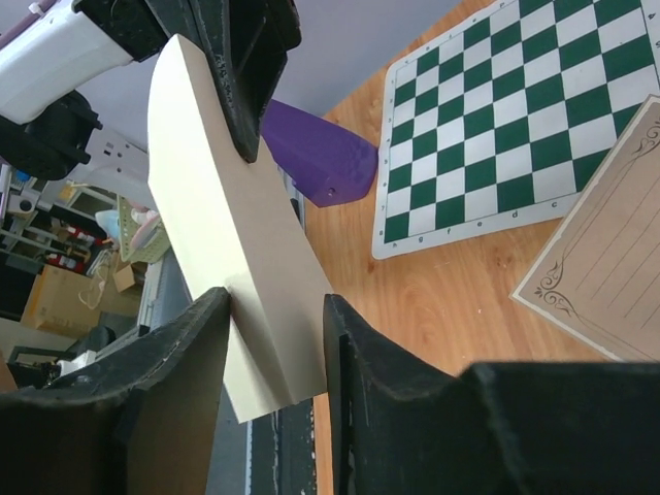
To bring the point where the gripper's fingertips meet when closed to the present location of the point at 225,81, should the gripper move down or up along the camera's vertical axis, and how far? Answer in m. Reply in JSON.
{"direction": "up", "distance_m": 0.085}

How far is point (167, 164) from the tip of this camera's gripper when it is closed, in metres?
0.071

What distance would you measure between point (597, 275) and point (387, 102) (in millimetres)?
423

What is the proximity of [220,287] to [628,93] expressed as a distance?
1.474ft

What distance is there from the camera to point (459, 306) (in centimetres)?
47.0

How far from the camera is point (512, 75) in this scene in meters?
0.535

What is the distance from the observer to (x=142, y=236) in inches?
37.68

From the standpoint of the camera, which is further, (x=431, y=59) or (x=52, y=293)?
(x=52, y=293)

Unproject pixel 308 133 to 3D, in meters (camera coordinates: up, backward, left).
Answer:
(0.153, -0.593, 0.030)

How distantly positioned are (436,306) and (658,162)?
231mm

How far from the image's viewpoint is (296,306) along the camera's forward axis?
155 millimetres

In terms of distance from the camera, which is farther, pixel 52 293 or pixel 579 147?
pixel 52 293

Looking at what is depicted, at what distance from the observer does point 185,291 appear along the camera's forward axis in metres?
0.927

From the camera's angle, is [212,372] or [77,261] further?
[77,261]

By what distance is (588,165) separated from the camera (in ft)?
1.415

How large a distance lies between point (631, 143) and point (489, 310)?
0.184m

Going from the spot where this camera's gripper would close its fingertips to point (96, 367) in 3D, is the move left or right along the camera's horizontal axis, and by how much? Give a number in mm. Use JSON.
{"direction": "left", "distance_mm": 26}

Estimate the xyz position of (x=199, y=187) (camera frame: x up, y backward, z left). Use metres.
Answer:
(0.022, -0.160, 0.048)

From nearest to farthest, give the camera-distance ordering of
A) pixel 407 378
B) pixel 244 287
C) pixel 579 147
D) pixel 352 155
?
pixel 407 378 → pixel 244 287 → pixel 579 147 → pixel 352 155

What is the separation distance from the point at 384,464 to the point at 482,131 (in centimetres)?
52.8

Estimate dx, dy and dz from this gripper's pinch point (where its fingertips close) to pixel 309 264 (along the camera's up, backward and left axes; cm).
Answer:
(1.0, -2.7, -1.0)

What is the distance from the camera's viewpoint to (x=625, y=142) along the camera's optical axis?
355 mm

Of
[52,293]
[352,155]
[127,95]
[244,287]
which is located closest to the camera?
[244,287]

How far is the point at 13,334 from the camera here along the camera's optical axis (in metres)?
3.686

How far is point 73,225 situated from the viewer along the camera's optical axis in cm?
402.6

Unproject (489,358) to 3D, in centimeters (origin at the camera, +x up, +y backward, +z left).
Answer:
(-10.4, -42.8, -14.8)

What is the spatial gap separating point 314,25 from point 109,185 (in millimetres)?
426
